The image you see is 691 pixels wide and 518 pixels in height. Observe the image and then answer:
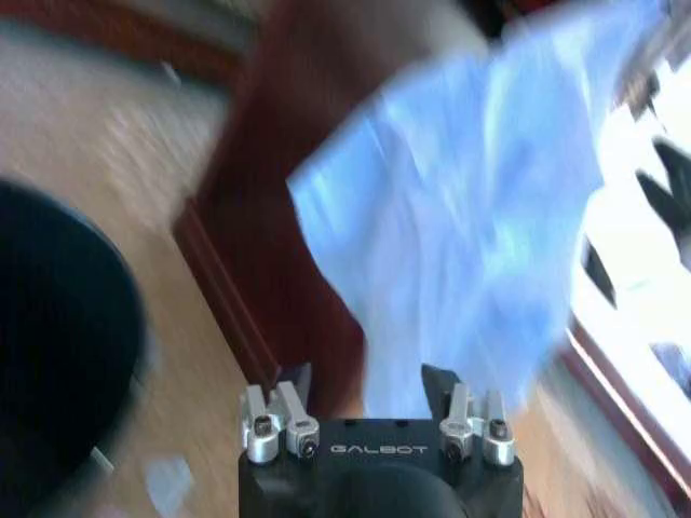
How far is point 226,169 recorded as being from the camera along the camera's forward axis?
663mm

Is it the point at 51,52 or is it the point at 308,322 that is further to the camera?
the point at 51,52

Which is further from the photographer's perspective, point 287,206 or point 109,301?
point 287,206

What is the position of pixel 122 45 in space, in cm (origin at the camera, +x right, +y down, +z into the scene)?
(-49.3, -35.7, 76.1)

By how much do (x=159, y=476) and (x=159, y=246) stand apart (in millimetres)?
335

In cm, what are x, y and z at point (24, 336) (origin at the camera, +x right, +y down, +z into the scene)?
(-31.8, 5.2, 34.3)

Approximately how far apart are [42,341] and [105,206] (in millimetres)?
356

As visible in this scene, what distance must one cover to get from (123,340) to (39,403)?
0.477ft

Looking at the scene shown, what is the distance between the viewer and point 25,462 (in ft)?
1.182

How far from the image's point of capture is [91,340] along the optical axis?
340 millimetres

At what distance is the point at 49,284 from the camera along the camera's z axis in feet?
1.071

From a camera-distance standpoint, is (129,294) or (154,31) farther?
(154,31)

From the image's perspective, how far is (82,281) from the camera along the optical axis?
1.071 feet

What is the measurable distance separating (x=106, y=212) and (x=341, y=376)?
1.584 ft

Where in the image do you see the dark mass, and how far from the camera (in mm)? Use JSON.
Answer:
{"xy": [54, 357], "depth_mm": 353}

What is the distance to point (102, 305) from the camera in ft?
1.076

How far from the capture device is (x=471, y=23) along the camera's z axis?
0.459m

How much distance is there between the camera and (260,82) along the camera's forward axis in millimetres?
606
